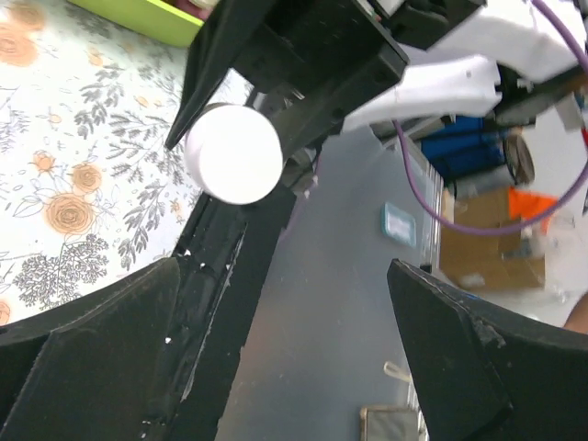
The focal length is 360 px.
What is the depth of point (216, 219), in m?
0.458
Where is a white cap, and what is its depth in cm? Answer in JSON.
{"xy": [233, 152], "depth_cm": 16.6}
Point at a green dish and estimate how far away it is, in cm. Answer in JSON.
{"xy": [153, 18], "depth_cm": 39.6}
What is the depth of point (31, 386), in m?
0.064
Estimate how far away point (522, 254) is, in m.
1.833
